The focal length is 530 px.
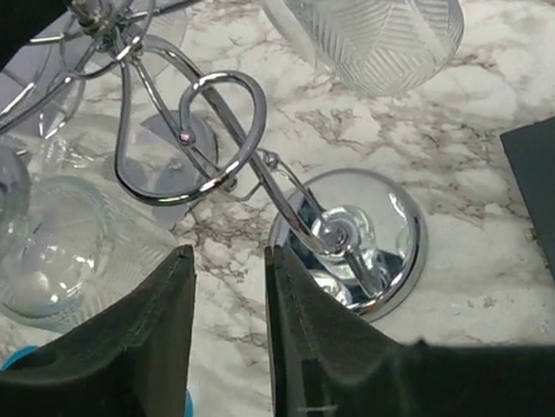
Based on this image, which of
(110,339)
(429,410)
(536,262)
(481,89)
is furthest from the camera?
(481,89)

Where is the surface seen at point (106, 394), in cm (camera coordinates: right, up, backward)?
(-2.0, -2.2, -6.2)

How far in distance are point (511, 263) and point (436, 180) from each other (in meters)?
0.097

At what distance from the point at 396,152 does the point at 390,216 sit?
0.075 metres

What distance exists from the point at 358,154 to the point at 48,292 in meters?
0.367

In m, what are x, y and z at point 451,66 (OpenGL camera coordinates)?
(0.169, 0.139, -0.514)

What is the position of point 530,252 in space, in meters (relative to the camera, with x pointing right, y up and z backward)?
(0.199, -0.035, -0.424)

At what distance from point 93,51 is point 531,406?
9.07 inches

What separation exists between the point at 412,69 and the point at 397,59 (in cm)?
1.0

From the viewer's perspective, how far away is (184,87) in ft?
2.199

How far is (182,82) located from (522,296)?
0.467 metres

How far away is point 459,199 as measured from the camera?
18.24 inches

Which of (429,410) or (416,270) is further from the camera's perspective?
(416,270)

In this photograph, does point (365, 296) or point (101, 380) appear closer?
point (101, 380)

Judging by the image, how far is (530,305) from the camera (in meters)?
0.410

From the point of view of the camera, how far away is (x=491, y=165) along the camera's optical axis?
18.16 inches

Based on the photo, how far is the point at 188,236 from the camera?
1.899ft

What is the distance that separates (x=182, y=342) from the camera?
0.117 meters

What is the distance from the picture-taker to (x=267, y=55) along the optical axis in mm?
628

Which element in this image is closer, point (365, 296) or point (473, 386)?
point (473, 386)

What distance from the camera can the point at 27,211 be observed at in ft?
0.658

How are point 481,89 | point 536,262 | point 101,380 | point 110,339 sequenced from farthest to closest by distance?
1. point 481,89
2. point 536,262
3. point 110,339
4. point 101,380

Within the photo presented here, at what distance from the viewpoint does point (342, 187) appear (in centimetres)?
49.5
